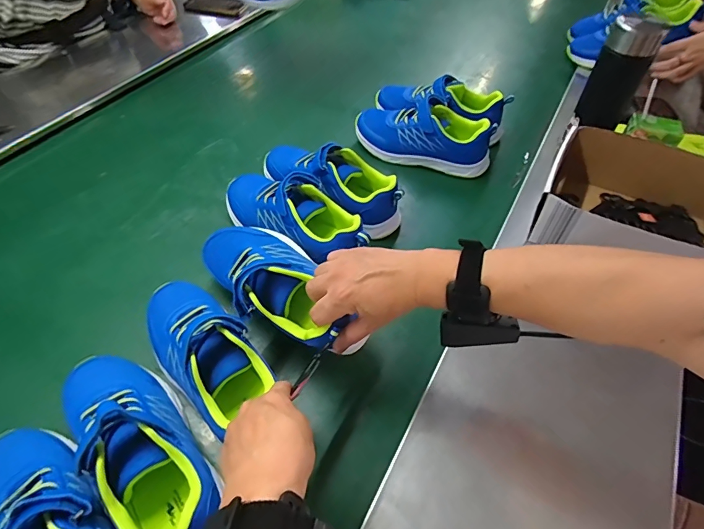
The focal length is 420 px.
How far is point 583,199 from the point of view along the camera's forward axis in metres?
0.640

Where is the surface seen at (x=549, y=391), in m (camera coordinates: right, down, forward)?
(0.237, 0.152, 0.504)

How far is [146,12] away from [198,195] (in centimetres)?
67.8

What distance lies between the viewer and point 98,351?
1.673 ft

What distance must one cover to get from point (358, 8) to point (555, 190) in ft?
3.165

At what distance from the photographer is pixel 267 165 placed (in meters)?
0.674

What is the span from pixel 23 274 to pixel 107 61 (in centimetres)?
73.9

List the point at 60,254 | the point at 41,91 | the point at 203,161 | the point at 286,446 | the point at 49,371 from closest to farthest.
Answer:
the point at 286,446, the point at 49,371, the point at 60,254, the point at 203,161, the point at 41,91

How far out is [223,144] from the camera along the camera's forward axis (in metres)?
0.773

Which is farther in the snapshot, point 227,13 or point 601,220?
point 227,13

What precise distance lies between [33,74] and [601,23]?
131.4 cm

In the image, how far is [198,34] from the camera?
110.1cm

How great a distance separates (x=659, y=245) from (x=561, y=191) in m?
0.196

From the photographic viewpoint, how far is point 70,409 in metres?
0.415

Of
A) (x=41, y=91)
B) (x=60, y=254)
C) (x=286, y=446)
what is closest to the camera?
(x=286, y=446)

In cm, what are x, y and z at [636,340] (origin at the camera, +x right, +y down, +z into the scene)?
(20.2, 5.4, 29.8)

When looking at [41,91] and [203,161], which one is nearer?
[203,161]

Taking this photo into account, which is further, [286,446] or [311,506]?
[311,506]

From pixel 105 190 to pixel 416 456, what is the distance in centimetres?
60.2

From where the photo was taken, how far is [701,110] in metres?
0.948

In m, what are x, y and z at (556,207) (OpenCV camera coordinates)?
(0.257, -0.072, 0.526)

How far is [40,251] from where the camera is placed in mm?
589

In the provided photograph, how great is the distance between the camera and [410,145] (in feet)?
2.326
